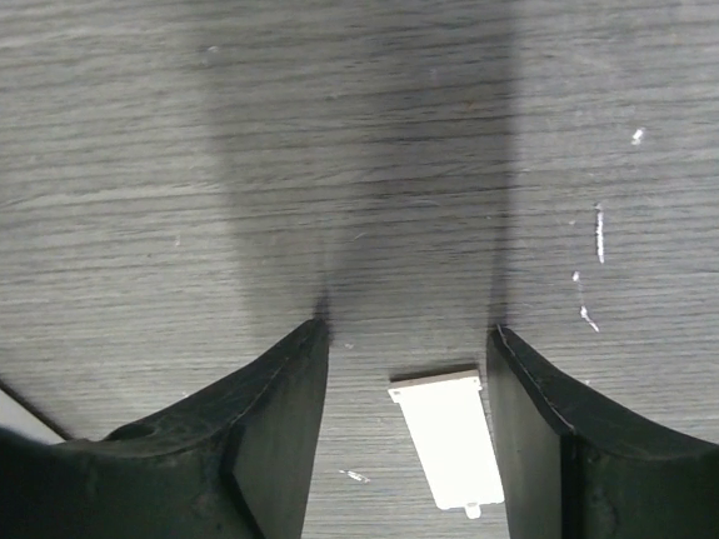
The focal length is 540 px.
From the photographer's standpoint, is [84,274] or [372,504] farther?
[372,504]

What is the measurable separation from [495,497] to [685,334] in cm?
8.7

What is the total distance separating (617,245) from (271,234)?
0.284 feet

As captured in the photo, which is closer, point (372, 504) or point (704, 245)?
point (704, 245)

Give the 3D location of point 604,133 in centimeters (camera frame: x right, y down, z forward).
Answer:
(5.4, -3.0, 11.5)

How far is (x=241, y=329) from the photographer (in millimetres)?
157

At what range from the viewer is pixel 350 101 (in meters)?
0.119

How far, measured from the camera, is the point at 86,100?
127 millimetres

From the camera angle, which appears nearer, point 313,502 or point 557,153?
point 557,153

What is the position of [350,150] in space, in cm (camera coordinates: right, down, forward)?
(-0.2, -2.7, 12.5)

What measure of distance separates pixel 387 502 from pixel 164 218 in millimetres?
123

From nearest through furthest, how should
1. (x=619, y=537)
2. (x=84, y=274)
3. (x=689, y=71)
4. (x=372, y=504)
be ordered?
1. (x=619, y=537)
2. (x=689, y=71)
3. (x=84, y=274)
4. (x=372, y=504)

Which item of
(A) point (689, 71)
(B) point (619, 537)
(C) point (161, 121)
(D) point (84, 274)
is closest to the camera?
(B) point (619, 537)

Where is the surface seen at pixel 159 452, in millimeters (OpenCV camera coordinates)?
(-22, 21, 63)

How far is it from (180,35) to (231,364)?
9.0cm

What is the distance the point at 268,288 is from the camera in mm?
148

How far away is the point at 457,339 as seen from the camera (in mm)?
150

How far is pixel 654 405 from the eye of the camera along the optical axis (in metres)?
0.154

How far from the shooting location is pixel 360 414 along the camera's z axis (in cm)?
16.9

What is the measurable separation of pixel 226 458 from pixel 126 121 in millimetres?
88

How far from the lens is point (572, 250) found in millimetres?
131

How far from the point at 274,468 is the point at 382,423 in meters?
0.079

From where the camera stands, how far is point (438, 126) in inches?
4.70
